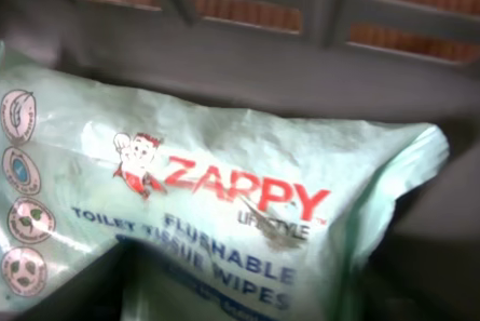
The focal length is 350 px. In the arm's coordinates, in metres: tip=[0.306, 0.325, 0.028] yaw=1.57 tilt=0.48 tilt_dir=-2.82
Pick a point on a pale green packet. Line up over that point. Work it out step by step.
Pale green packet: at (255, 191)
Spot straight below the gripper: (228, 260)
Gap right in the image ≈ 0.010 m
Gap up in the image ≈ 0.022 m
Image right, in the arm's axes = (cos(yaw), sin(yaw)) = (cos(1.57), sin(1.57)) = (0.001, 1.000)
Image up, in the arm's axes = (-sin(yaw), cos(yaw)) = (-1.000, 0.001)
Move = gap right × image right + gap up × image up = 0.010 × (0.001, 1.000) + 0.022 × (-1.000, 0.001) = (-0.022, 0.010) m
Goal = tip + move = (0.306, 0.325) + (-0.022, 0.010) = (0.284, 0.335) m
Length of the move = √((-0.022)² + 0.010²) = 0.024 m
Lined up before moving (within 0.02 m)? 0.024 ≥ 0.02, so no
